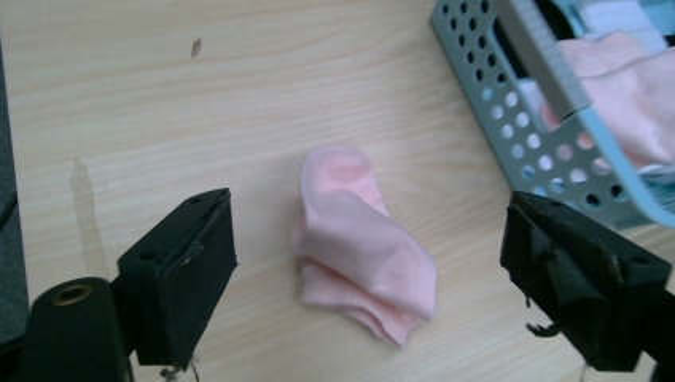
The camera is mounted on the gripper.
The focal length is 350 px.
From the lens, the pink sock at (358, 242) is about 6.7in away.
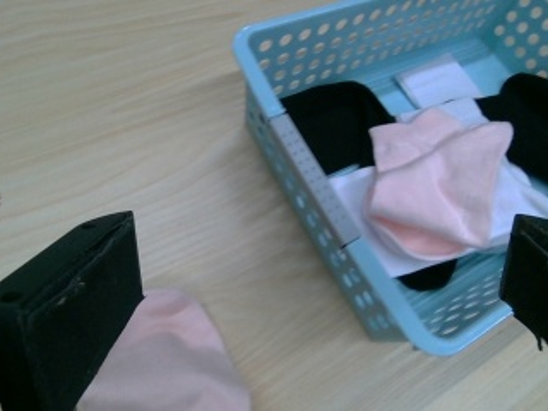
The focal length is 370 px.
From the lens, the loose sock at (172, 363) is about 8.8in away.
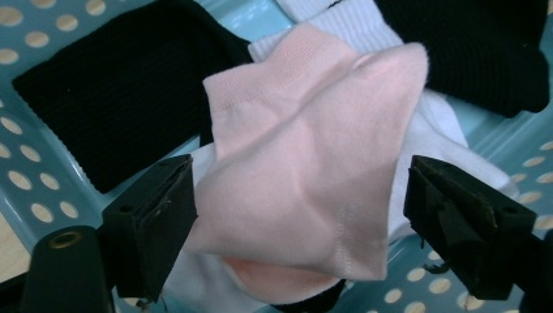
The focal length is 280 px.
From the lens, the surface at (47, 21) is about 4.9in away.
